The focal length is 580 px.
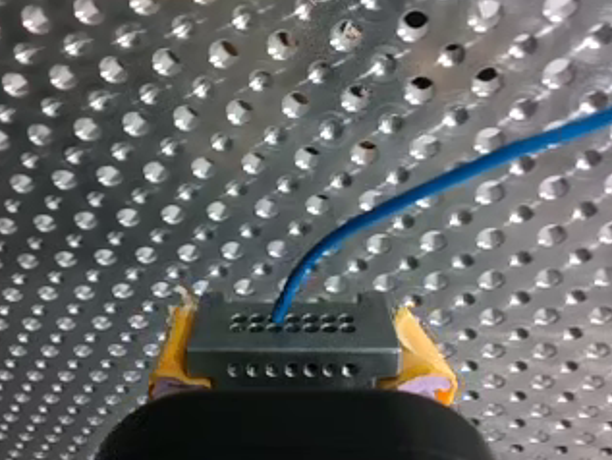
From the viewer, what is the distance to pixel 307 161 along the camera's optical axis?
20.7 cm

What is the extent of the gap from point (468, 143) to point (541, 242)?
49 mm

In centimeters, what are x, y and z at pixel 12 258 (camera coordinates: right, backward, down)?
(-13.5, -26.2, 1.3)

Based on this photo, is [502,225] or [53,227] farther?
[53,227]

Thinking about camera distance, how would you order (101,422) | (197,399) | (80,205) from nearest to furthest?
(197,399)
(80,205)
(101,422)

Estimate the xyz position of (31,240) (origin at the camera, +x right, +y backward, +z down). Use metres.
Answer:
(-0.122, -0.256, 0.005)

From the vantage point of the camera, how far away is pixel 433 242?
0.725 ft

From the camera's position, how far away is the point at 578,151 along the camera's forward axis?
19.0 cm

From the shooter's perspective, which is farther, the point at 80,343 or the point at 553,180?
the point at 80,343

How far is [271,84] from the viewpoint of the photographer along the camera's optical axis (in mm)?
192

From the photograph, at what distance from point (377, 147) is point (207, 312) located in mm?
104

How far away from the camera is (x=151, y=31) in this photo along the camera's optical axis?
0.616ft

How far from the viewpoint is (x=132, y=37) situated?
190mm

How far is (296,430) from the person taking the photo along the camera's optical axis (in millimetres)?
73

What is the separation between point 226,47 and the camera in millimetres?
188

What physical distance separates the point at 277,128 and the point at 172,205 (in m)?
0.057
